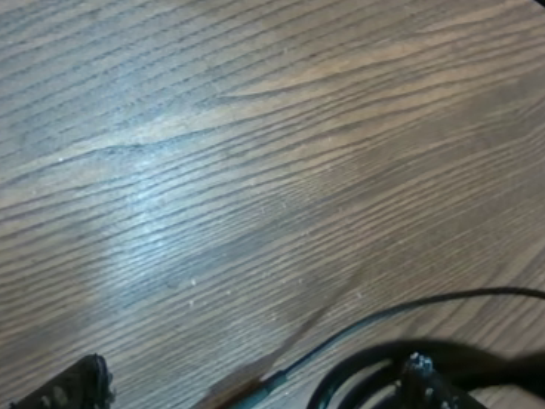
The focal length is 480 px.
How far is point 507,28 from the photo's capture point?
0.340 metres

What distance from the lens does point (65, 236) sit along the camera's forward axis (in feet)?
0.736

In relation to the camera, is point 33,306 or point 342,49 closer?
point 33,306

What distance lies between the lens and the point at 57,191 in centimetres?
22.4

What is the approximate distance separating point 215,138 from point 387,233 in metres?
0.117

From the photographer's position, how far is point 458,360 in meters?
0.303

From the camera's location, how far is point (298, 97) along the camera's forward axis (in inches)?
10.86

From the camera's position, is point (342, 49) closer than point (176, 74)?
No

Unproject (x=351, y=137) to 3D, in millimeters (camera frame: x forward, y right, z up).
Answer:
(287, 47, 40)

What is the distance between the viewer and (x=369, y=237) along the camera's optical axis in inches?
11.25

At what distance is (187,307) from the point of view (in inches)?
9.56

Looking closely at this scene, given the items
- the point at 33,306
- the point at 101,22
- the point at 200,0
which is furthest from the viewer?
the point at 200,0

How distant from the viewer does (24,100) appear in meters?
0.223

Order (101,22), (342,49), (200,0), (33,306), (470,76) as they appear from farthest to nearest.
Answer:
(470,76), (342,49), (200,0), (101,22), (33,306)

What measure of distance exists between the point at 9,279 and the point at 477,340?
274 millimetres

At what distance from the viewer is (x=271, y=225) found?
0.864 feet

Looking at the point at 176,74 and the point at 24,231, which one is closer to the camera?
the point at 24,231

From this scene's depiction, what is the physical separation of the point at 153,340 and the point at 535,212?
270mm

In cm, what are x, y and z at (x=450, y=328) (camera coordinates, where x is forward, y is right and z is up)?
(30.3, 11.2, -7.8)

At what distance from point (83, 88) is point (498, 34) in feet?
0.906

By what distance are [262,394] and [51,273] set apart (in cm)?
12.4

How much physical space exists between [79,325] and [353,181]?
0.167m

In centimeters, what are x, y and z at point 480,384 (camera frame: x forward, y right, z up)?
(30.7, 13.3, -11.5)
